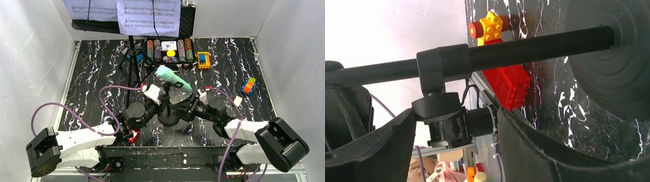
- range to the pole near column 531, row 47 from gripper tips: 6.2 cm
